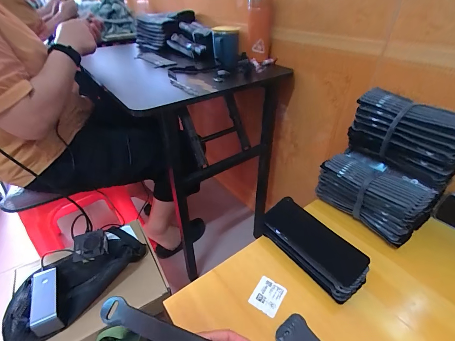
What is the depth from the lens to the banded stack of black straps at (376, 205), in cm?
55.0
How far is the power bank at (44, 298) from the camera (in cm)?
53.3
